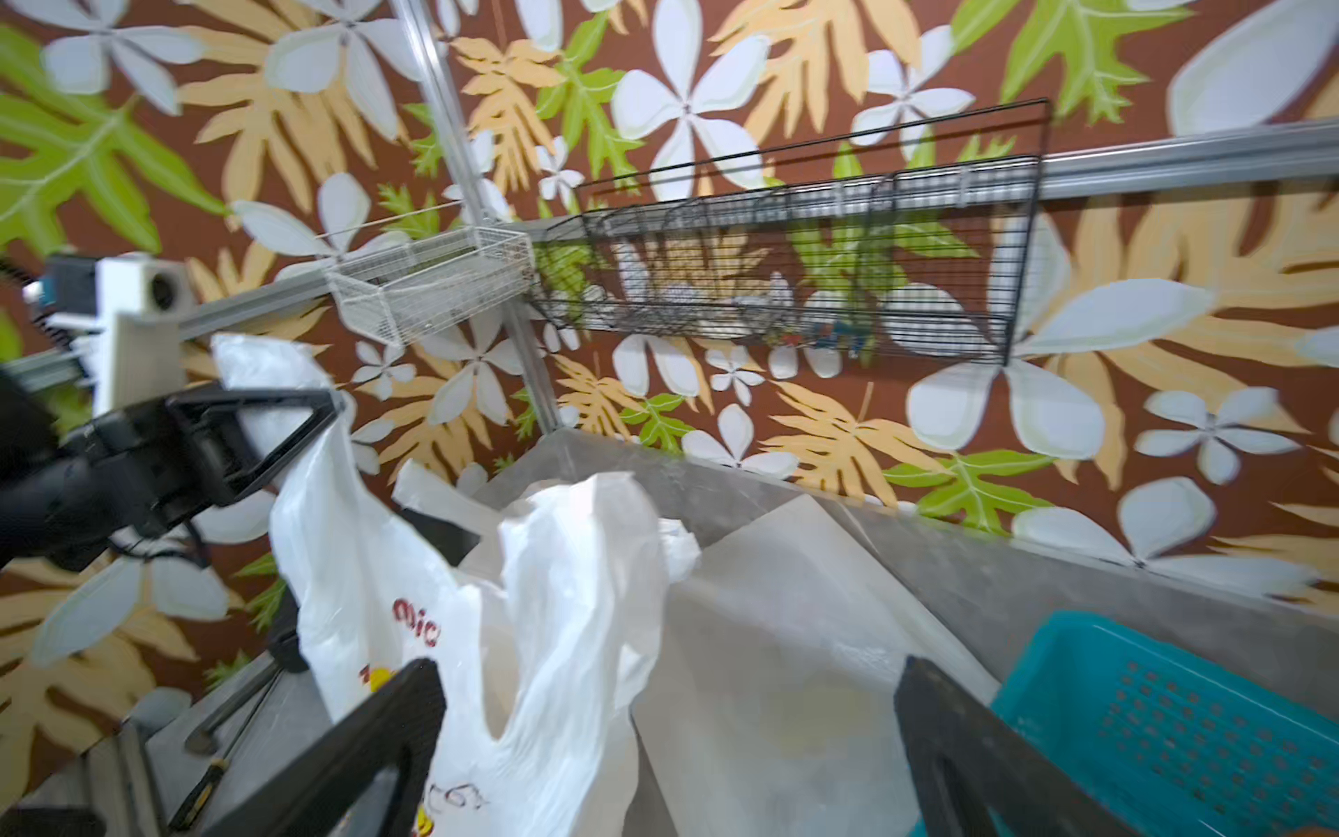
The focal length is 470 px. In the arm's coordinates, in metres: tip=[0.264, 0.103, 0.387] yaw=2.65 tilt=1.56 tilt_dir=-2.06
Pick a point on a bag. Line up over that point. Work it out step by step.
Bag: pixel (541, 646)
Spot straight below the gripper: below the picture
Gap right in the picture ≈ -0.060 m
Gap up in the picture ≈ 0.060 m
Picture right, in the arm's axes = (cos(yaw), sin(yaw)) = (cos(2.65), sin(2.65)) = (-0.882, 0.472)
Picture up, in the arm's axes = (-sin(yaw), cos(yaw)) = (-0.472, -0.882)
Move = gap right · picture right + gap up · picture up = -0.060 · (-0.882, 0.472) + 0.060 · (-0.472, -0.882) = (0.025, -0.081) m
New position = tip + move = (0.264, 0.103) + (0.025, -0.081) = (0.289, 0.022) m
Distance to move = √(0.025² + (-0.081)²) = 0.085 m
Already lined up (within 0.02 m)? 0.085 ≥ 0.02, so no
